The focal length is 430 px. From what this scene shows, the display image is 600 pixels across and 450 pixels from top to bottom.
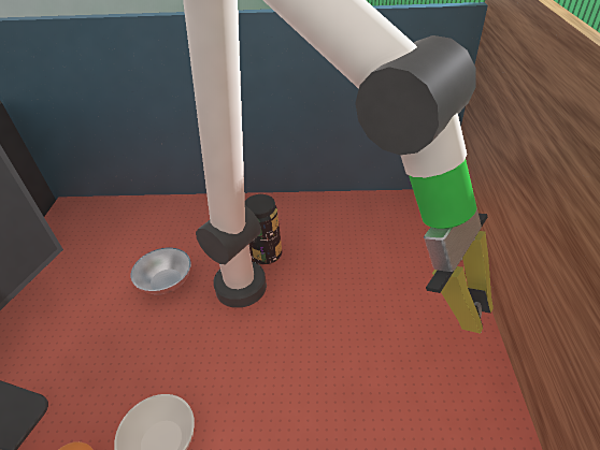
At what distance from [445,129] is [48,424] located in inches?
29.14

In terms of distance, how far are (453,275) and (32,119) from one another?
99.5 centimetres

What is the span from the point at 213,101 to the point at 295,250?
47.1cm

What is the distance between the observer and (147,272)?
3.012ft

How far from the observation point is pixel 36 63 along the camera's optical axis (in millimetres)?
918

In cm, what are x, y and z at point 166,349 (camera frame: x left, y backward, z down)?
(24.3, -79.1, 22.7)

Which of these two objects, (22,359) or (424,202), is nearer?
(424,202)

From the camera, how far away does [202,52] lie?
1.668ft

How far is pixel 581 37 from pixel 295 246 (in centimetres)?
64.0

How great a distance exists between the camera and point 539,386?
2.073ft

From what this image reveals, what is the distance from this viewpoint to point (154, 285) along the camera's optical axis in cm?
90.3

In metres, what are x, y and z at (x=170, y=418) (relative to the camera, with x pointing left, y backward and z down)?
(0.205, -0.689, 0.307)

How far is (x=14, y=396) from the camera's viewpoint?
0.73 metres

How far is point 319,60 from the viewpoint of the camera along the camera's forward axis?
89.1 cm

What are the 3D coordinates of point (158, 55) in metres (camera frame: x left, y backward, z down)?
(0.289, -0.896, -0.348)

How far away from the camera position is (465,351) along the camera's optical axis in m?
0.75

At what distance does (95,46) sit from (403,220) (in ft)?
2.49

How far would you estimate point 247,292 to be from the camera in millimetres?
834

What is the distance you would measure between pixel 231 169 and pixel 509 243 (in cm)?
48.2
